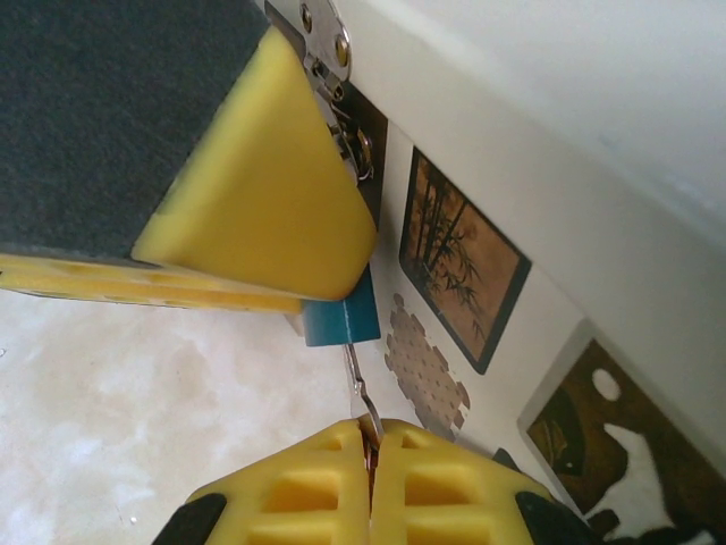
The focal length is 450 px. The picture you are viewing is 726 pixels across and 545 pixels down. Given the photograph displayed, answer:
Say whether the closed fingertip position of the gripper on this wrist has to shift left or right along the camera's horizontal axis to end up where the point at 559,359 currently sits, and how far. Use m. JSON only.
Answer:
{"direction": "right", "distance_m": 0.024}

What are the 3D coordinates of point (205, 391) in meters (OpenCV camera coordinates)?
(-0.059, 0.043, 0.167)

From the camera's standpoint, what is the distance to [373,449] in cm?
7.9

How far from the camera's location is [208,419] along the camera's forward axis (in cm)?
16.1

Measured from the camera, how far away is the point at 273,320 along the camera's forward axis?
18.1 centimetres

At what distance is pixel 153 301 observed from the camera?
3.80 inches

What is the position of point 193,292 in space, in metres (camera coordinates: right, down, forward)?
(-0.034, 0.003, 0.088)

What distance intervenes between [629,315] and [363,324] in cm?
5.0

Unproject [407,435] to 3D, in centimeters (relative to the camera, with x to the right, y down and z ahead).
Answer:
(0.8, 2.9, 8.3)

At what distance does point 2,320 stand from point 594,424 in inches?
9.58

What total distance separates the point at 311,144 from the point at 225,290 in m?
0.026

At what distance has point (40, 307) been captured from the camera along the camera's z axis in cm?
20.3

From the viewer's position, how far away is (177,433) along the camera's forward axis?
0.524 feet

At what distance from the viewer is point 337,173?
0.229ft

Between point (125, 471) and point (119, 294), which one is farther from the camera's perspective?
point (125, 471)

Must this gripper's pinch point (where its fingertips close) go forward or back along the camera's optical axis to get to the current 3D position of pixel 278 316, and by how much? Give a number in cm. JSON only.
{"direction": "forward", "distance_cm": 8.9}

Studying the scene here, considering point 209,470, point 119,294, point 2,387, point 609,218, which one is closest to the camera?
point 609,218

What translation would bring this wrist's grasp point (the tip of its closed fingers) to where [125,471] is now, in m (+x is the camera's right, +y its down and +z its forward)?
(-0.084, 0.033, 0.061)

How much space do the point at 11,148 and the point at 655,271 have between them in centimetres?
6.5

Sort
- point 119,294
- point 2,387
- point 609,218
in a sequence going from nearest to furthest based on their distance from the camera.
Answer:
point 609,218
point 119,294
point 2,387

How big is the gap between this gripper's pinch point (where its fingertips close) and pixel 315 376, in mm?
74

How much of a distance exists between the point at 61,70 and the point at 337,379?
0.430 feet

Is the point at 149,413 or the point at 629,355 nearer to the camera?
the point at 629,355

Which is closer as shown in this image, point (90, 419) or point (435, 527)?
point (435, 527)

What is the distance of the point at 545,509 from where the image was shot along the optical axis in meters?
0.060

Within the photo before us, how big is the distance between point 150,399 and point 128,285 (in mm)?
104

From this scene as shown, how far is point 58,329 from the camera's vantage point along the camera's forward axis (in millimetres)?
194
